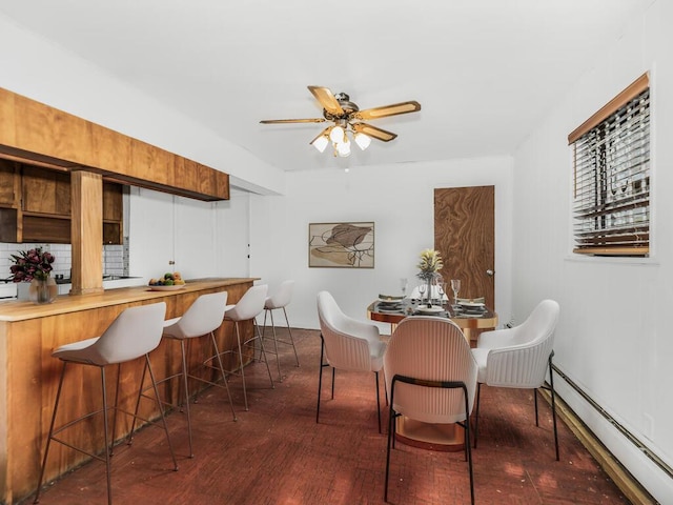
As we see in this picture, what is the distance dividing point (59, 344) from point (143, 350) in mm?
481

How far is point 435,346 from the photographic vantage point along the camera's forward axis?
175cm

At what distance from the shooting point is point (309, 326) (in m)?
5.81

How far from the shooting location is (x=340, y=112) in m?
2.60

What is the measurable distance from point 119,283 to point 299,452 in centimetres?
336

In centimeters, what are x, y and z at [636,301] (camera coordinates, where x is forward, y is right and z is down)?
(195, 162, 26)

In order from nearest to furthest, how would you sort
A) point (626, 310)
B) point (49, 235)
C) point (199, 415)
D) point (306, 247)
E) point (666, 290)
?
1. point (666, 290)
2. point (626, 310)
3. point (199, 415)
4. point (49, 235)
5. point (306, 247)

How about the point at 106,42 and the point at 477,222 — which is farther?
the point at 477,222

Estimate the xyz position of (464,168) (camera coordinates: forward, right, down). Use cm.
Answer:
(512, 181, -119)

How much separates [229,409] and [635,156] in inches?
127

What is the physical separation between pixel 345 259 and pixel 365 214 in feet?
2.49

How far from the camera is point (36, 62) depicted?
225 centimetres

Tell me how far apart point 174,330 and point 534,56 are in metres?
3.08

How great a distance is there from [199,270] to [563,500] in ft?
17.6

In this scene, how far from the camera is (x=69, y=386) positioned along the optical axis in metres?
2.08

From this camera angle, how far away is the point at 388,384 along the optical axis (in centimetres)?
199

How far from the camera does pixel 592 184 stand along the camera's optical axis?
2.55 m

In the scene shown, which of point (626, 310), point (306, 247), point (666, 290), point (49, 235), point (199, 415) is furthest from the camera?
point (306, 247)

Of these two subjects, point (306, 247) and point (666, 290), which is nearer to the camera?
point (666, 290)

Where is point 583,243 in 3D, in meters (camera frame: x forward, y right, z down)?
(2.65, 1.81, -0.07)

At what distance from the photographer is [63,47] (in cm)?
240

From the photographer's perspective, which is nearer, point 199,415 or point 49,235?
point 199,415

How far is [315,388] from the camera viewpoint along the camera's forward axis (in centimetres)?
334
